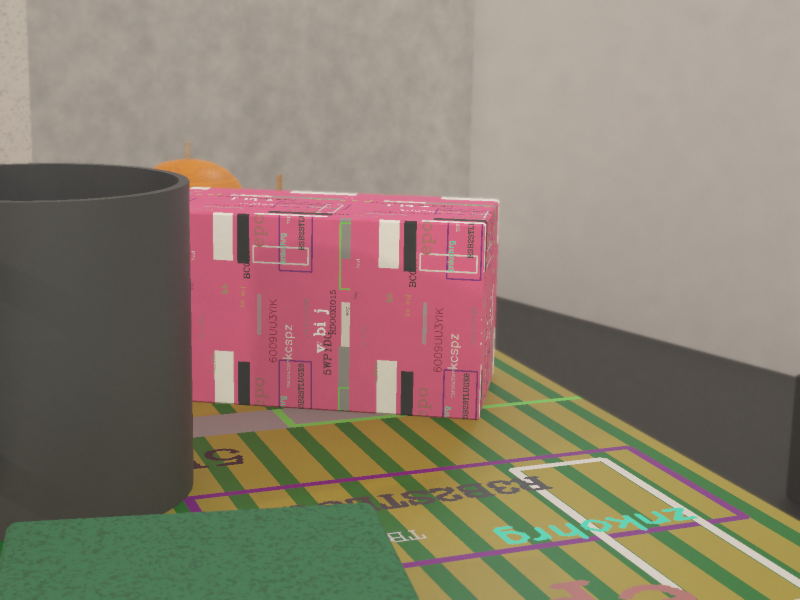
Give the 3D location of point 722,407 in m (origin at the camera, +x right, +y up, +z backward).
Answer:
(0.799, -0.266, -3.328)

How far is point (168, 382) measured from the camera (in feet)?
1.304

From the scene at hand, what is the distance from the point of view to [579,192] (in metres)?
4.176

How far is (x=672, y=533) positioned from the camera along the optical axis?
39.6 cm

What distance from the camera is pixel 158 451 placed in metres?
0.397

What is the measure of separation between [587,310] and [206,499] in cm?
385.0

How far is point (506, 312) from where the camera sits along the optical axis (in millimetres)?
4303

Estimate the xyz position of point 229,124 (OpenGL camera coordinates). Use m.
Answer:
(-0.502, 0.517, -3.957)

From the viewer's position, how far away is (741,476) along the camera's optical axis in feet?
9.323

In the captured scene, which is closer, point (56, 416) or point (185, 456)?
point (56, 416)

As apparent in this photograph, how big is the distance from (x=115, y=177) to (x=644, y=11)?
11.887ft

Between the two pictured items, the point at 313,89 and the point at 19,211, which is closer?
the point at 19,211

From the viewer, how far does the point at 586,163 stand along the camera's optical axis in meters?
4.138

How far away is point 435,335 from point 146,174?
0.124 metres

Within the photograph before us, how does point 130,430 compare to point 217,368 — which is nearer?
point 130,430

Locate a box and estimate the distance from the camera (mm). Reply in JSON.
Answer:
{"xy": [343, 301], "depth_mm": 496}

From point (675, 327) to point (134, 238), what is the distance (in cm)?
366.6

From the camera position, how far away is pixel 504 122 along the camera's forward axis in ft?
14.457
